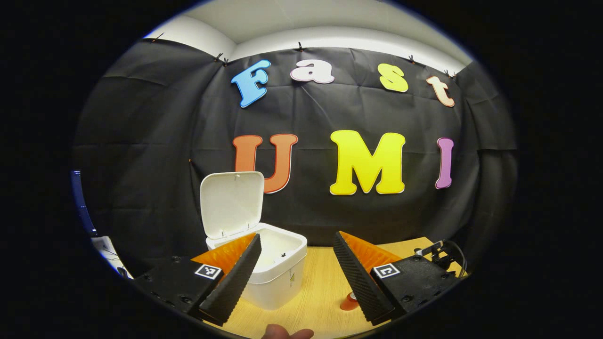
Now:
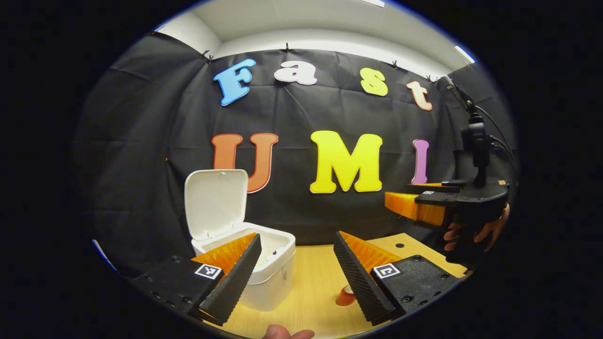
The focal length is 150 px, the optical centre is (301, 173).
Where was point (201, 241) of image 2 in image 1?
[215, 240]
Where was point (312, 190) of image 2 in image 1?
[331, 191]
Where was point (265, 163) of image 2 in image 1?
[285, 163]
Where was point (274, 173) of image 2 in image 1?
[294, 173]
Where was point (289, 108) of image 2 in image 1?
[308, 108]
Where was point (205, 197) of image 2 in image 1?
[221, 198]
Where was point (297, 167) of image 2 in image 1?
[317, 168]
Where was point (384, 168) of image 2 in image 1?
[407, 169]
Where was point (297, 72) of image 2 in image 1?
[314, 71]
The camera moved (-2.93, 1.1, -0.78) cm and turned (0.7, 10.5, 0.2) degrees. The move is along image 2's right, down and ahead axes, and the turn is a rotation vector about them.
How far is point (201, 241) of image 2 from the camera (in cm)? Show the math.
Same point in image 1: (215, 240)
Lens distortion: too large to triangulate
Depth ≈ 24.9 cm
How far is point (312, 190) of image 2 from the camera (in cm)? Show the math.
Same point in image 1: (331, 191)
Lens distortion: small
Corrected for the turn = (331, 191) rotated by (-0.7, -10.5, -0.2) degrees = (303, 192)
Parallax in x = 303 − 312 = -9 px, too small to triangulate
Depth ≈ 61.1 cm
